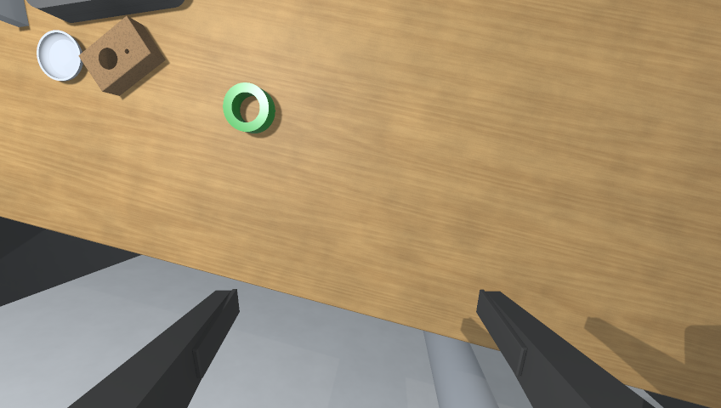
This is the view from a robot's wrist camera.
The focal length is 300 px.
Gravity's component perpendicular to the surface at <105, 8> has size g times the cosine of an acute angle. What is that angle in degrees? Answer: 90
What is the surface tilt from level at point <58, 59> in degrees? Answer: 0
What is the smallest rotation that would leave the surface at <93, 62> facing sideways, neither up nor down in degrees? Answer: 90
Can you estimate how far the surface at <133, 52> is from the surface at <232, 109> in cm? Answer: 12
